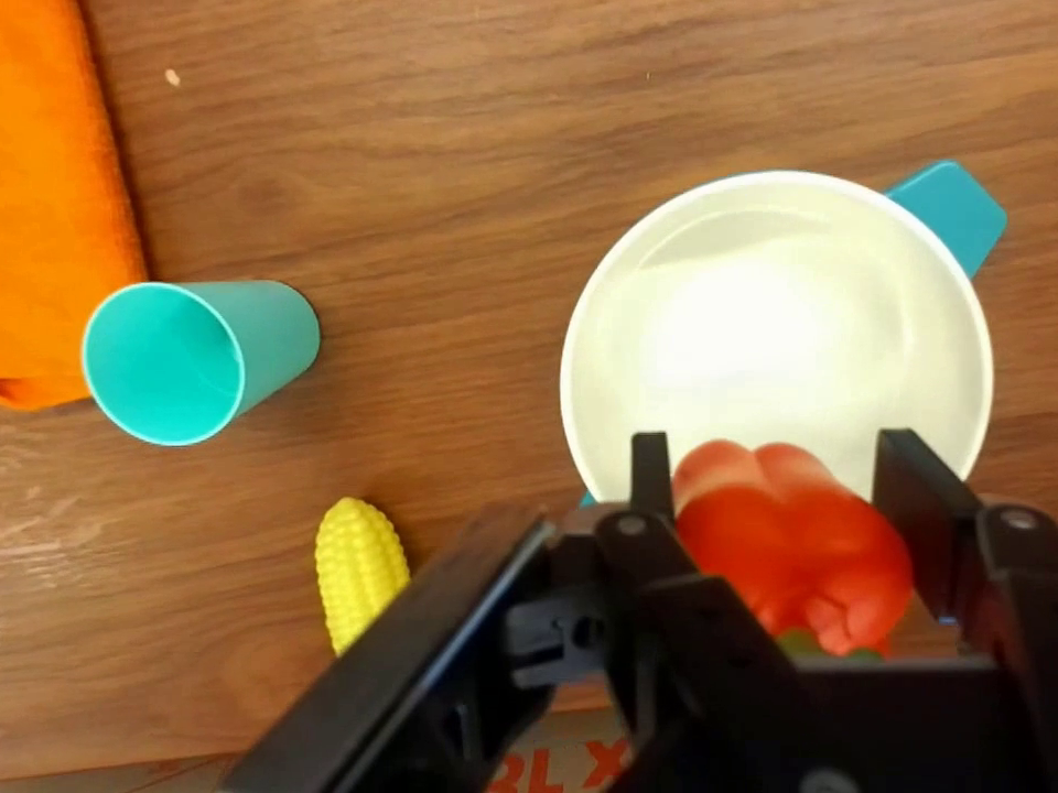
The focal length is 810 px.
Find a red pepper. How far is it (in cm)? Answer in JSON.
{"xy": [784, 532], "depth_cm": 14.6}
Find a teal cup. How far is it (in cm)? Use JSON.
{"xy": [191, 345], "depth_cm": 27.8}
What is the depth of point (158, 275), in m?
0.301
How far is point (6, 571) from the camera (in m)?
0.332
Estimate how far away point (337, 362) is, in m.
0.303
